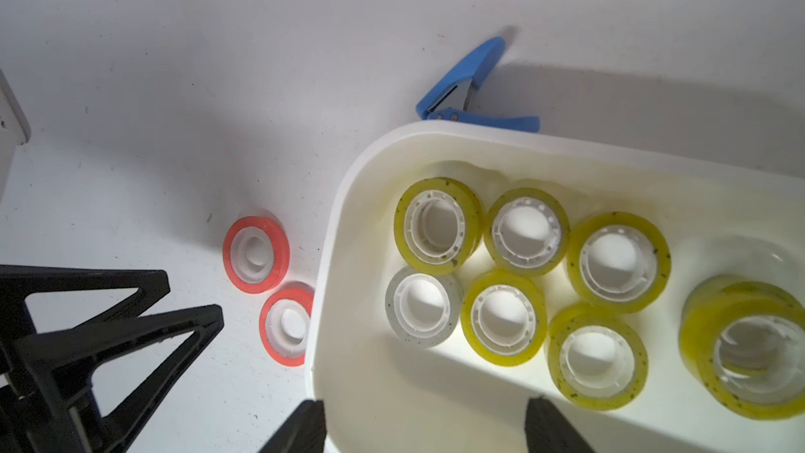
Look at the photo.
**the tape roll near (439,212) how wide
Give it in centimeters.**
Around 5.0cm, I'd say.

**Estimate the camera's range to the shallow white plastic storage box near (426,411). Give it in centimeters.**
It's roughly 21.1cm from the lens.

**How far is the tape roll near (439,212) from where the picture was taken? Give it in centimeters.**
Maybe 19.7cm.

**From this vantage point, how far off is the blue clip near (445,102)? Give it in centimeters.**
Depth: 19.3cm.

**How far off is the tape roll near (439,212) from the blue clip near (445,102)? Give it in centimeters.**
Somewhere around 6.0cm.

